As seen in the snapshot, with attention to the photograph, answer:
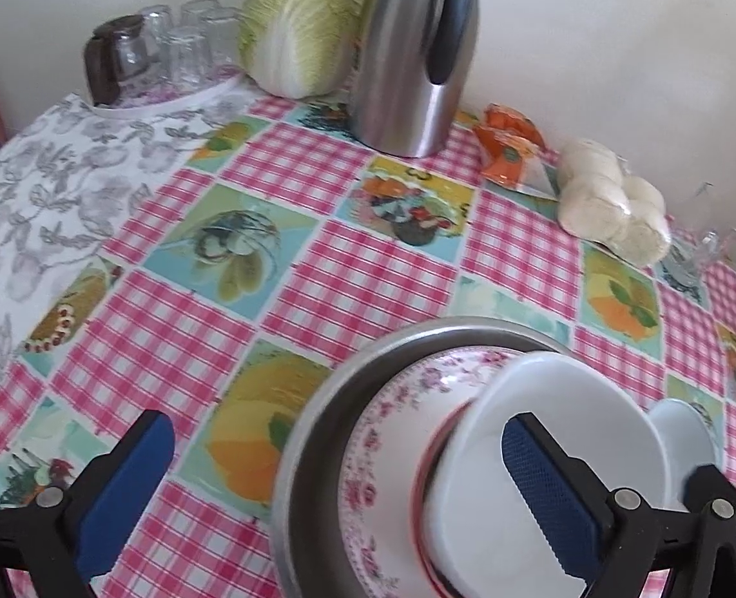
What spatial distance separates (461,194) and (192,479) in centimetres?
35.6

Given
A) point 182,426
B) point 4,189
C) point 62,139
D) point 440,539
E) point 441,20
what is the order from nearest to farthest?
point 440,539
point 182,426
point 441,20
point 4,189
point 62,139

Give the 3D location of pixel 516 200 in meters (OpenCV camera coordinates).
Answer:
(0.166, -0.108, 0.407)

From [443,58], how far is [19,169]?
50.7 centimetres

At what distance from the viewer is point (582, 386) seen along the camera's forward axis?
15.4 centimetres

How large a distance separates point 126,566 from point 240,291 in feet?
0.71

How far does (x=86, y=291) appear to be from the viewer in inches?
10.52

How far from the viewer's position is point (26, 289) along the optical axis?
255mm

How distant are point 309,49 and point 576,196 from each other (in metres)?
0.33

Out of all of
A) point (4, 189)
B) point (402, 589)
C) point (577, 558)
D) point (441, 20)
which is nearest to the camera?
point (577, 558)

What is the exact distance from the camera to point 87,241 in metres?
0.29

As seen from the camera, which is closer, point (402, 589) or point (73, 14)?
point (402, 589)

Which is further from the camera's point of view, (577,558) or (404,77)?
(404,77)

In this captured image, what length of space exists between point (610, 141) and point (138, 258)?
0.63m

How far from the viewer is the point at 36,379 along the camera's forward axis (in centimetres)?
21.9

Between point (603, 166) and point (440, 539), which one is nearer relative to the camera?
point (440, 539)

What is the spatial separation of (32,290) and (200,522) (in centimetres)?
24.9

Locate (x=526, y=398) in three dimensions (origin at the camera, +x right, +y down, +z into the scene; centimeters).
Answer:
(6.9, 4.3, 15.8)

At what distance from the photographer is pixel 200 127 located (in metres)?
0.41

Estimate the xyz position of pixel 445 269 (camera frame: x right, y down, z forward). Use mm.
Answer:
(67, -26, 337)

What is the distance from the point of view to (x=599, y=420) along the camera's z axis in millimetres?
155

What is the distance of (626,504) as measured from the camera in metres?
0.07

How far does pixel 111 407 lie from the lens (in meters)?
0.22
